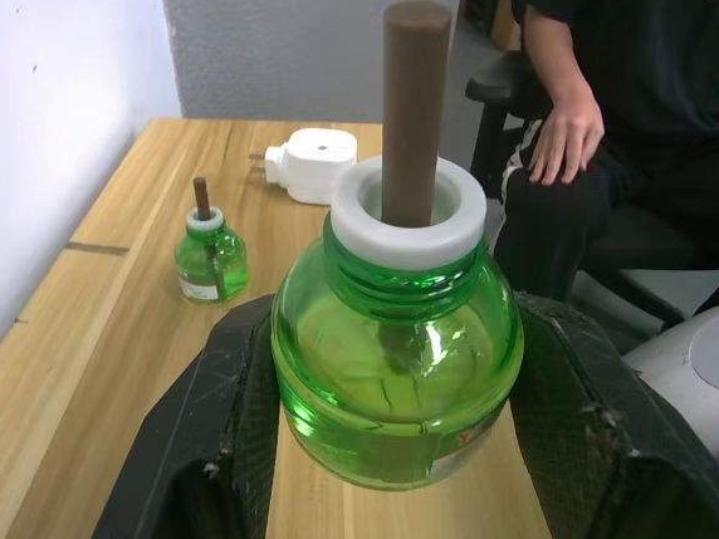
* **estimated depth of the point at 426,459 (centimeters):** 7.8
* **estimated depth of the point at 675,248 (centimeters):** 87.2
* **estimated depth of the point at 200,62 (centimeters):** 61.7
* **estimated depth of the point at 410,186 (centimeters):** 6.4
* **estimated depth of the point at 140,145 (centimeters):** 45.5
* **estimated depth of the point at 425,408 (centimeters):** 7.1
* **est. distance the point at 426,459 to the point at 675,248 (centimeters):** 96.5
